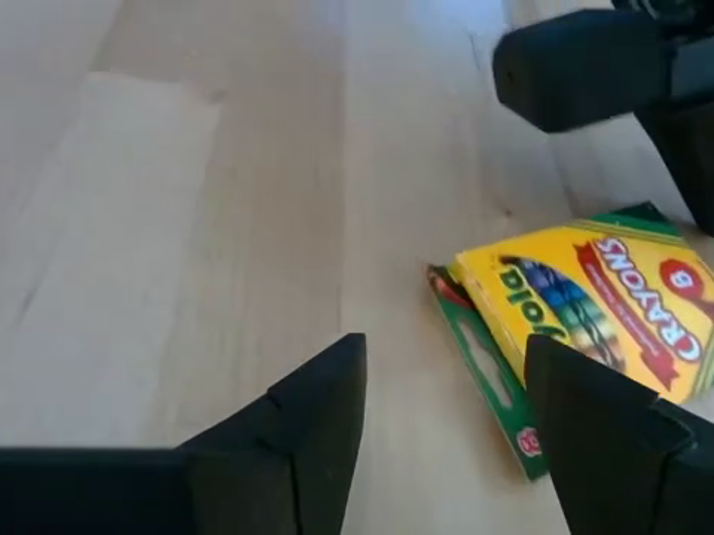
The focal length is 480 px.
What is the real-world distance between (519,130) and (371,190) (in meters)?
0.086

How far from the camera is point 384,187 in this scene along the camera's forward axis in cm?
17.9

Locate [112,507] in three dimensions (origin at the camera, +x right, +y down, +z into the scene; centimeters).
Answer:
(-1.8, 1.8, 3.8)

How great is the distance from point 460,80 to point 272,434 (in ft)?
0.687

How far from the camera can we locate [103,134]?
0.559 feet

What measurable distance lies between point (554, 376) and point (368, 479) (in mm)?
59

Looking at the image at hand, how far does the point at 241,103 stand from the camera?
0.629ft

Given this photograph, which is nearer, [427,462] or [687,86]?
[427,462]

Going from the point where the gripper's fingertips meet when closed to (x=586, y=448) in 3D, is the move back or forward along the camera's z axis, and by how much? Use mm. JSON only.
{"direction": "back", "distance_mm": 34}

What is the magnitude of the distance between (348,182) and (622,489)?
0.136m

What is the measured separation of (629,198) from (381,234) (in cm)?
12.0

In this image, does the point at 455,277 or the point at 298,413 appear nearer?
the point at 298,413

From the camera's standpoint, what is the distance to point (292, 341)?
0.139 meters

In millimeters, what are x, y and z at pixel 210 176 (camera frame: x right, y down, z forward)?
(-49, -31, 168)

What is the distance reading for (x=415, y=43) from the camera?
0.787ft

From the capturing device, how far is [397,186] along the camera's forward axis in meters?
0.181

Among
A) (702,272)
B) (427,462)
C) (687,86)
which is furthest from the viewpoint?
(702,272)

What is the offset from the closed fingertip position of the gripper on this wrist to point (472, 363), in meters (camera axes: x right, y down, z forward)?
(0.014, 0.008, 0.032)

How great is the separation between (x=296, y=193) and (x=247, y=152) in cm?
2.5

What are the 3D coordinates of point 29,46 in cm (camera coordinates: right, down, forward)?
(-12.0, -8.1, 18.8)

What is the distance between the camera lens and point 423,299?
0.155 m

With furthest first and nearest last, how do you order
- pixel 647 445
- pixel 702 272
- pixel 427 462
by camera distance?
pixel 702 272, pixel 427 462, pixel 647 445

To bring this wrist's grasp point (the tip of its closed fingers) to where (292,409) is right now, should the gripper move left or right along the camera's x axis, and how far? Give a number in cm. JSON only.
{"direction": "left", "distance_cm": 2.9}

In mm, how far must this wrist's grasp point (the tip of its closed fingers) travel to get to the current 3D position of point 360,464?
39

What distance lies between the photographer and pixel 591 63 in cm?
14.0

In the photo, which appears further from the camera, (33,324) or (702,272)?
(702,272)

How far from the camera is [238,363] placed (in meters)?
0.133
